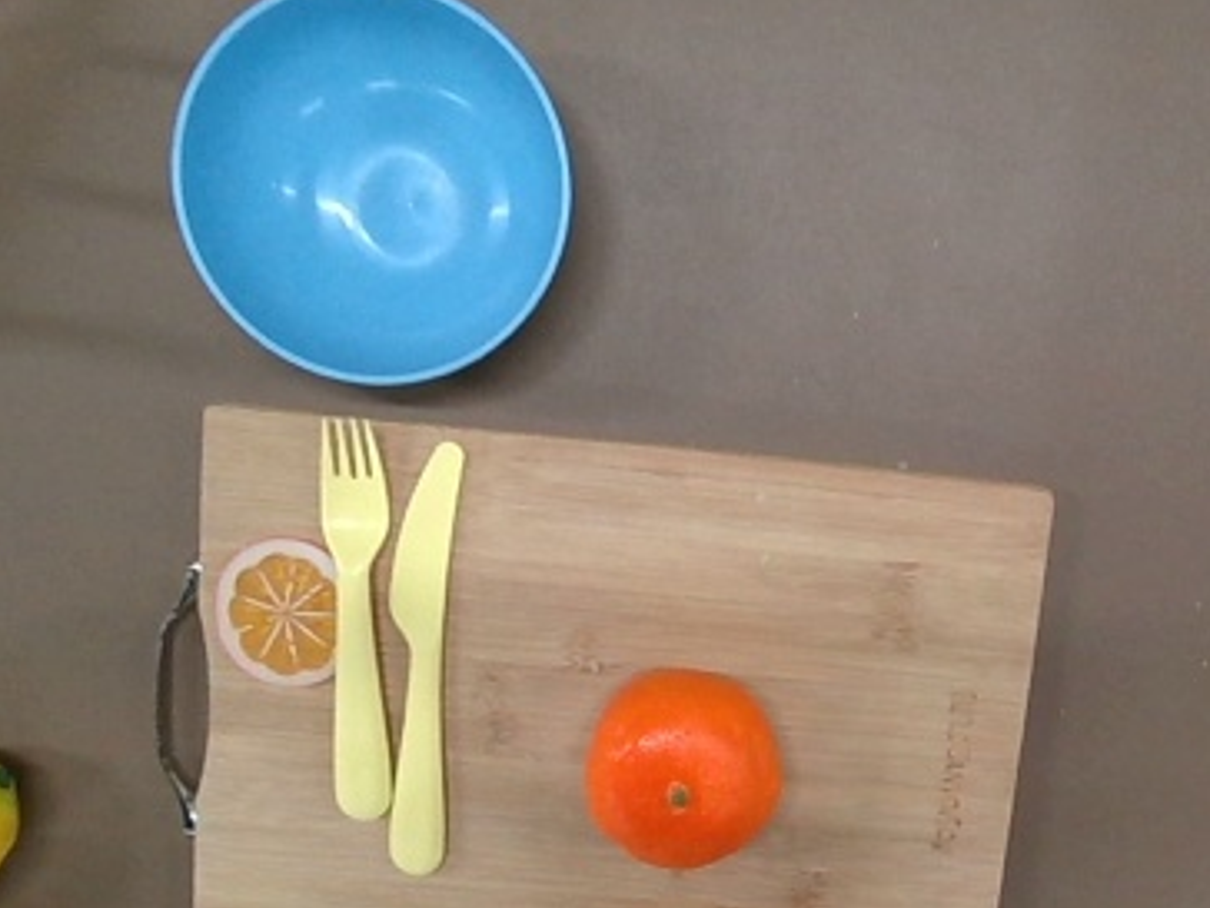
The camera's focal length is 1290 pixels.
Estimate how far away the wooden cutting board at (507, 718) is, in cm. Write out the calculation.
Physical size: about 32.6 cm
Edge pixels: (212, 694), (1017, 761)
Size in the image = sqrt((1017 - 212)^2 + (761 - 694)^2) = 808 px
Depth = focal length * physical size / size in the image = 1290 * 32.6 / 808 = 52.0 cm
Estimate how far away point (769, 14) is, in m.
0.482
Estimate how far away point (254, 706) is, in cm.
51.3
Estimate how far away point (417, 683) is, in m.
0.512
